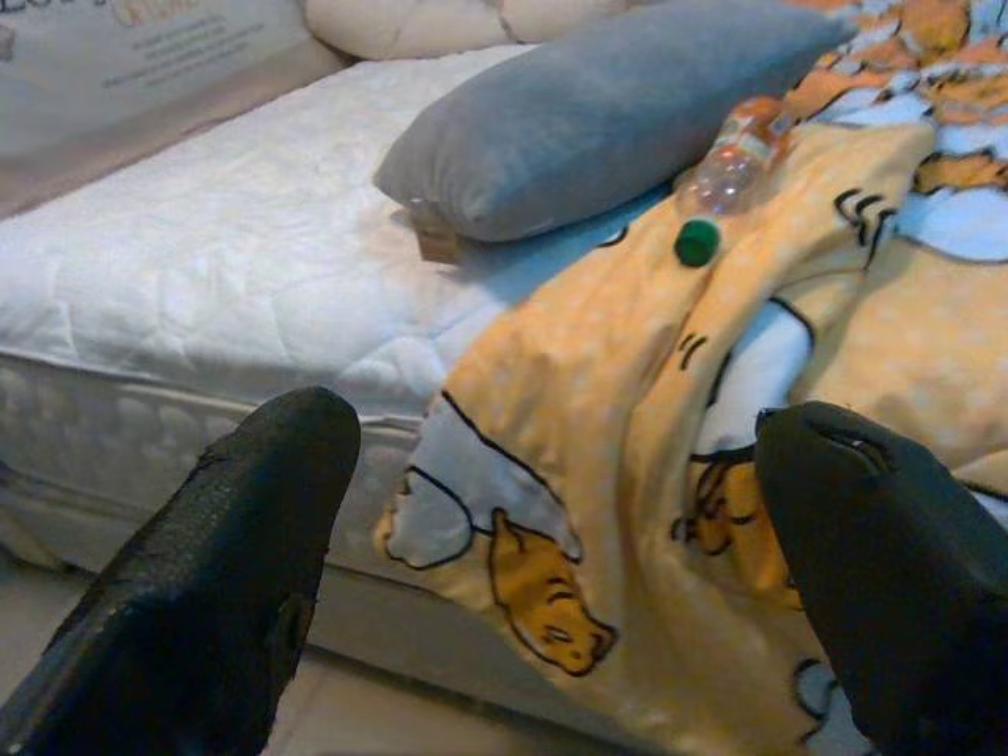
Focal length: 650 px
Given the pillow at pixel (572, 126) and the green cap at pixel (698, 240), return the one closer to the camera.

Pretty sure it's the green cap.

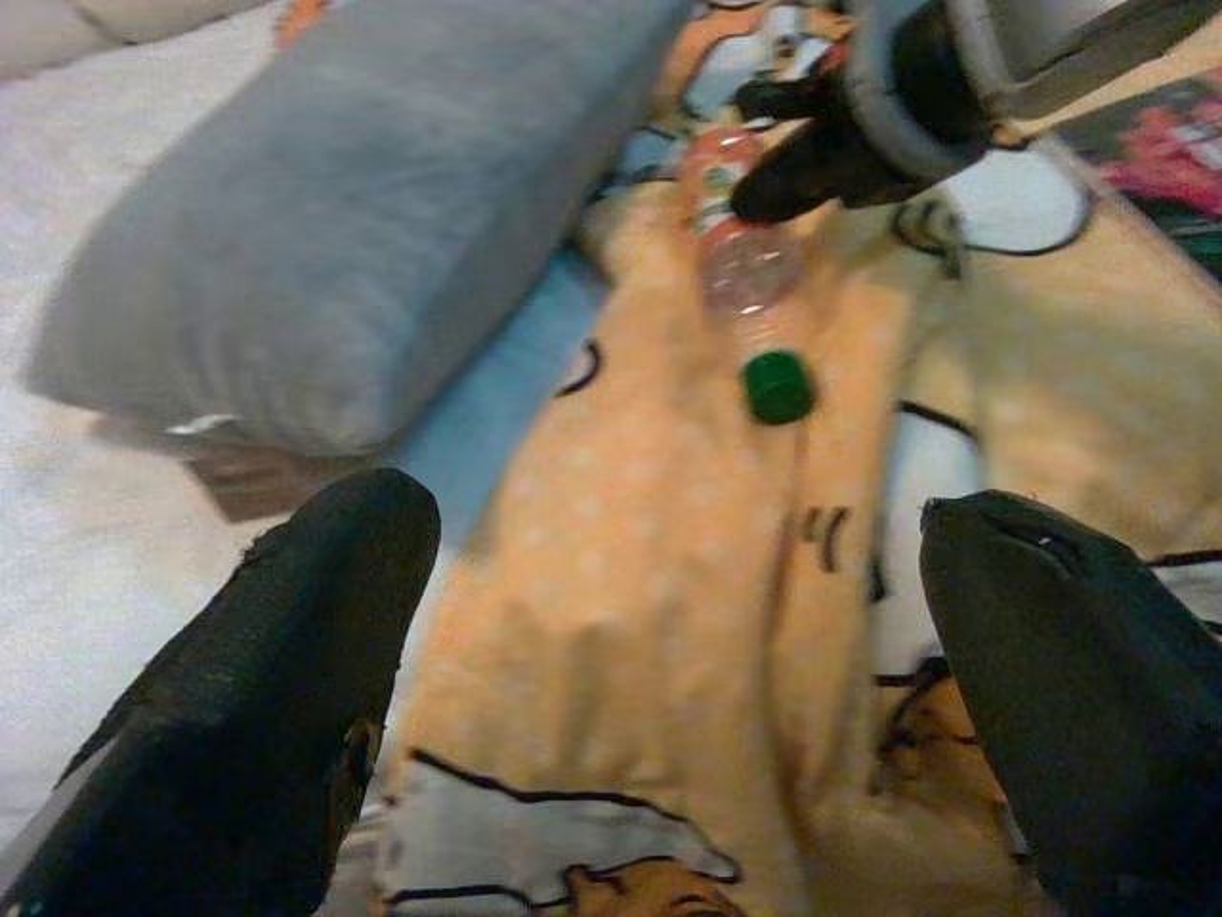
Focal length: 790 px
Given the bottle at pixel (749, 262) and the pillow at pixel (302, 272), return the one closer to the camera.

Pretty sure it's the pillow.

